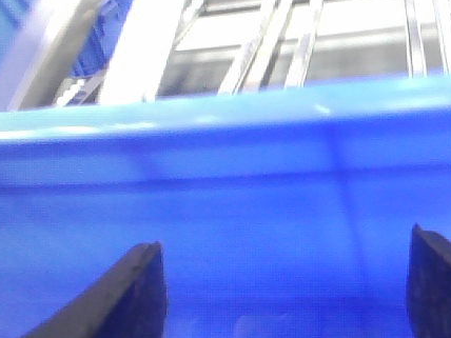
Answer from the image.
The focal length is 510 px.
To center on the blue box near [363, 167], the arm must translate right.
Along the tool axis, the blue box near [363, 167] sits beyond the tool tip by 6.5 centimeters.
